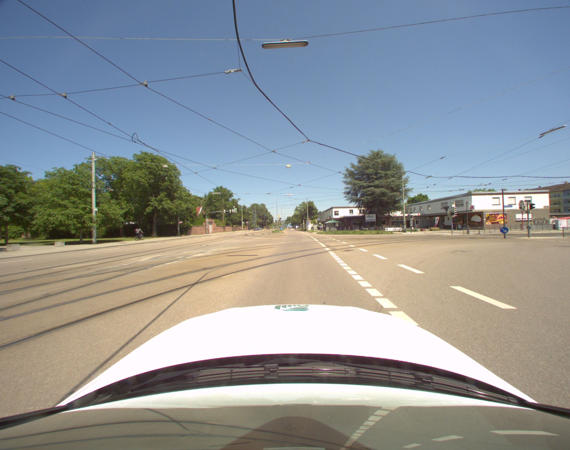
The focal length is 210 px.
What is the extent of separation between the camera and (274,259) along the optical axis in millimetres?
10039

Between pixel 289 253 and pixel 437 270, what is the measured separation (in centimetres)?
715

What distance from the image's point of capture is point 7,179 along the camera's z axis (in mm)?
23486

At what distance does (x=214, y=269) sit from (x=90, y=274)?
4.24m

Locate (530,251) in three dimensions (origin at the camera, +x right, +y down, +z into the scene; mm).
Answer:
(12647, 1413, 11174)

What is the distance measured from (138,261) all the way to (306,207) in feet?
220

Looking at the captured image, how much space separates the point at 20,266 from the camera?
960 centimetres

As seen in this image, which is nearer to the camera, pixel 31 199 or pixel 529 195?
pixel 31 199

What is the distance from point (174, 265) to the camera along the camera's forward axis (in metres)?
9.01

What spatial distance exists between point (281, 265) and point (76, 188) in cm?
2791

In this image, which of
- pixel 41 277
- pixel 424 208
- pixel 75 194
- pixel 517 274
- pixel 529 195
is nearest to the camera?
pixel 517 274

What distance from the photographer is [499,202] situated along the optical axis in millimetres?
39598

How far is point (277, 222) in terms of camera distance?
51.2m

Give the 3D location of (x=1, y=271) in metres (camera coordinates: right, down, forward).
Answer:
(-11.49, 1.87, 8.54)

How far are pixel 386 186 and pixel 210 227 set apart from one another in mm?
43664

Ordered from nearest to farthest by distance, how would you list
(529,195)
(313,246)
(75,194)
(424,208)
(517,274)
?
1. (517,274)
2. (313,246)
3. (75,194)
4. (529,195)
5. (424,208)

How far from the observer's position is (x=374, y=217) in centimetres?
4748

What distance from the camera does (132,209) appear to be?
32.0 m

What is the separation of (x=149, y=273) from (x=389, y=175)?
153ft

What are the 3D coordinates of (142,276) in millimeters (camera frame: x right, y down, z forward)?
(-4781, 1691, 6971)

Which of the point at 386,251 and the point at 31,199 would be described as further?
the point at 31,199

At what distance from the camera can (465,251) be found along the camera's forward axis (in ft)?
37.5

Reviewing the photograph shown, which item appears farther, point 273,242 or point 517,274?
point 273,242
